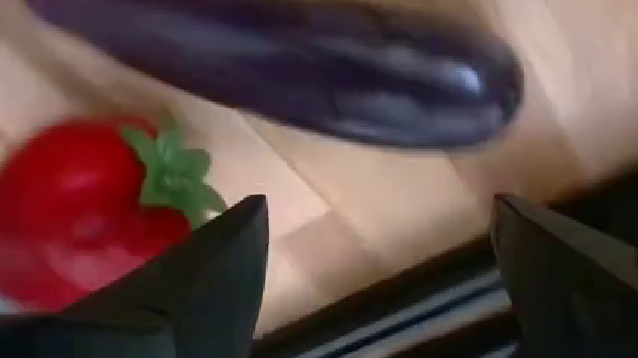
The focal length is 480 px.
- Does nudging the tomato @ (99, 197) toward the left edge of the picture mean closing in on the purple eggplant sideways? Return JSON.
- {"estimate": "no"}
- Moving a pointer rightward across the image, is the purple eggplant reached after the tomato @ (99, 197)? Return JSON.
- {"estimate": "yes"}
